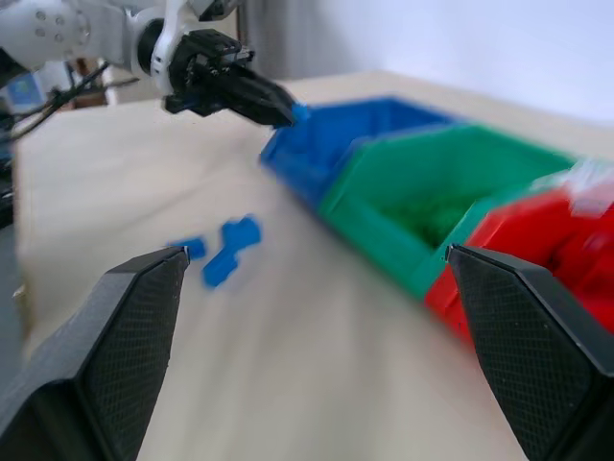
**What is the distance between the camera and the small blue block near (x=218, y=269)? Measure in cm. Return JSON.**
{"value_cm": 27}

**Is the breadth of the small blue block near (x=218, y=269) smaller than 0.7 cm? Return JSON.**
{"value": false}

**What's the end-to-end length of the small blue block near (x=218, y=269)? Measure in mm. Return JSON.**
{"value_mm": 31}

